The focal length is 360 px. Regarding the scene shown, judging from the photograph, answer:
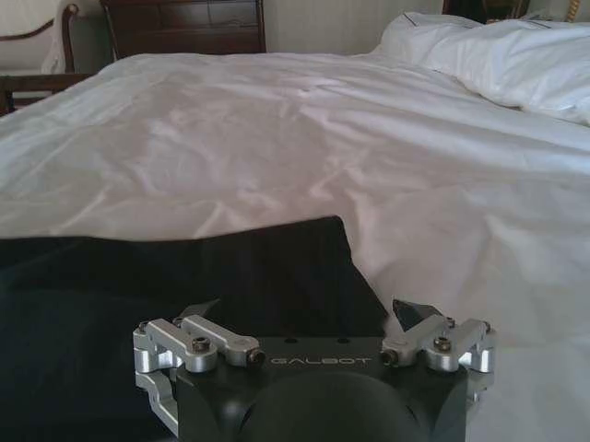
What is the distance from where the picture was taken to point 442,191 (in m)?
0.378

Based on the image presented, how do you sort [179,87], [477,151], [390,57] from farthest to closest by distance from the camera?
1. [390,57]
2. [179,87]
3. [477,151]

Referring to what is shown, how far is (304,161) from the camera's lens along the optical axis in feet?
1.634

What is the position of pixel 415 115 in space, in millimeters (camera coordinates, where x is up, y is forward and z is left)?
(183, 605, -208)

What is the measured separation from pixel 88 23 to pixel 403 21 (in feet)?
7.847

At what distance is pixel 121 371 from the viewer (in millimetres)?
208

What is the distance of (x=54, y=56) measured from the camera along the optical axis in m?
2.590

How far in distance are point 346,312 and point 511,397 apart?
0.104 meters

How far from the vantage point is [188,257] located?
299 mm

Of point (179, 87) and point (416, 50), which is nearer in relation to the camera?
point (179, 87)

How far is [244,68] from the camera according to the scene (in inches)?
42.27

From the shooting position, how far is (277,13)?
3.065 m

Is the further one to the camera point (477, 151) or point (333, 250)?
point (477, 151)

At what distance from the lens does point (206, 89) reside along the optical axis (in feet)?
2.848

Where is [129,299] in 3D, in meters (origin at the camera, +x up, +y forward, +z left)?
(-0.054, 0.254, 0.114)

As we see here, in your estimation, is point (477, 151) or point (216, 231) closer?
point (216, 231)

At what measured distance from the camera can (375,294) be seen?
26.5 cm

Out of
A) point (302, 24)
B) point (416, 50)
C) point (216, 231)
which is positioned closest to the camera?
point (216, 231)

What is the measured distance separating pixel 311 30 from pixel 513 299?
11.084ft

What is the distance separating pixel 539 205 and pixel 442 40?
77.1cm

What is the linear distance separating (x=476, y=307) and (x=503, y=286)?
3.1 centimetres

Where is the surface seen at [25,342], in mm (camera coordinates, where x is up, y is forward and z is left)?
(-74, 224, 167)

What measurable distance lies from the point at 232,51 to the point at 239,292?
9.481 feet
